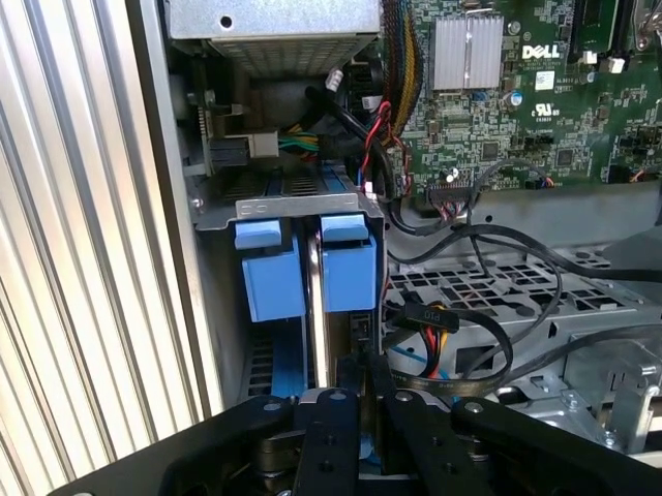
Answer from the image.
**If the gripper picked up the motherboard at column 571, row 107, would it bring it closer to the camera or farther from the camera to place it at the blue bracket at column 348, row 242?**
closer

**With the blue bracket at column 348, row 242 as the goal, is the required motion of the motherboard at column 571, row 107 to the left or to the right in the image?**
left

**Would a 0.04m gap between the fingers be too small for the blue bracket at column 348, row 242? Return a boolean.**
false

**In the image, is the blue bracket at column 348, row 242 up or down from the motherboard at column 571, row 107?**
down

